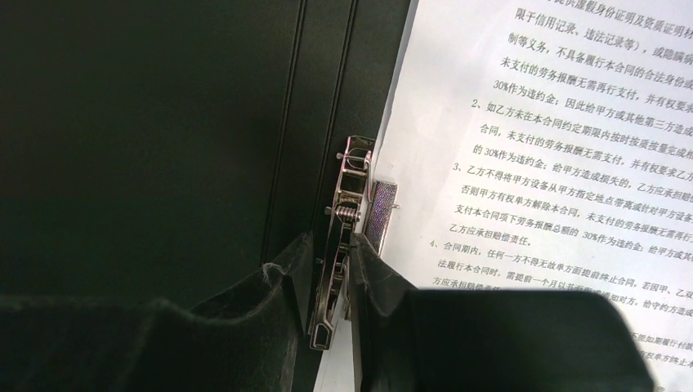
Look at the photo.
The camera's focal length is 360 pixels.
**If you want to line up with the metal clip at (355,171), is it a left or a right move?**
right

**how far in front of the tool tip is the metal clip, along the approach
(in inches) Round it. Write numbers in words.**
one inch

